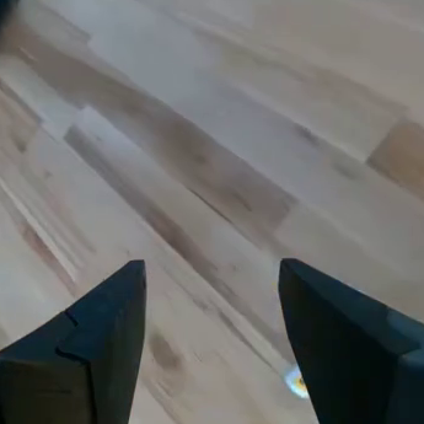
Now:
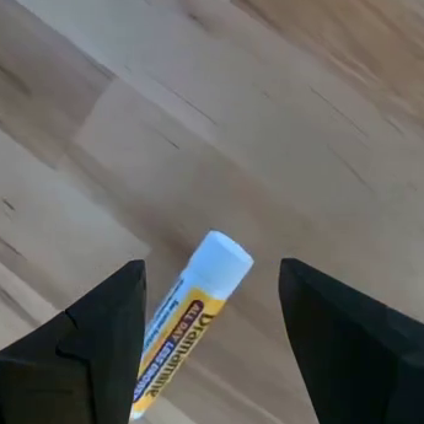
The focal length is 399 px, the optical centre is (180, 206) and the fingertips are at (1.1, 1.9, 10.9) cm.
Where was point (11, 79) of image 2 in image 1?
[241, 201]
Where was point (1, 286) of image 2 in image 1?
[225, 315]
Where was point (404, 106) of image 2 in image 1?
out of view
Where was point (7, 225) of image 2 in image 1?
[232, 279]
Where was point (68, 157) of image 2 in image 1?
[268, 243]
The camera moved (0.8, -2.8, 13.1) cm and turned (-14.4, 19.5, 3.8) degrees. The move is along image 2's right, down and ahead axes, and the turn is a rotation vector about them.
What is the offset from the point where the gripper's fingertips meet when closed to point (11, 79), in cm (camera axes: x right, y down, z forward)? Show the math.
Same point in image 1: (241, 201)
Lens distortion: small
With the camera's turn undone = (241, 201) rotated by (14.4, -19.5, -3.8) degrees = (99, 97)
Shift in x = 99 - 11 = 88 px
Pixels from centre = 99 - 180 = -81 px
Depth = (focal length × move right - pixels from centre × move ahead) / shift = (399 × 0.8 - (-81) × 13.1) / 88 = (319.2 - (-1061.1)) / 88 = 1380.3 / 88 = 15.7 cm
Right of the camera = (x - centre x) × depth / focal length = (11 - 180) × 15.7 / 399 = -6.6 cm
Down from the camera = (y - centre y) × depth / focal length = (79 - 206) × 15.7 / 399 = -5.0 cm
Offset = (right, down, depth) - fingertips = (-6.6, -5.0, 15.7) - (1.1, 1.9, 10.9) = (-7.7, -6.9, 4.8) cm
Between the fingers? no
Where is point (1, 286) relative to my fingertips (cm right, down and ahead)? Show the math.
Same point in image 1: (225, 315)
Lens distortion: small
With the camera's turn undone = (225, 315) rotated by (14.4, -19.5, -3.8) degrees = (91, 214)
Shift in x = 91 - 1 = 90 px
Pixels from centre = 91 - 180 = -89 px
Depth = (focal length × move right - pixels from centre × move ahead) / shift = (399 × 0.8 - (-89) × 13.1) / 90 = (319.2 - (-1165.9)) / 90 = 1485.1 / 90 = 16.5 cm
Right of the camera = (x - centre x) × depth / focal length = (1 - 180) × 16.5 / 399 = -7.4 cm
Down from the camera = (y - centre y) × depth / focal length = (286 - 206) × 16.5 / 399 = 3.3 cm
Offset = (right, down, depth) - fingertips = (-7.4, 3.3, 16.5) - (1.1, 1.9, 10.9) = (-8.5, 1.4, 5.6) cm
Between the fingers? no
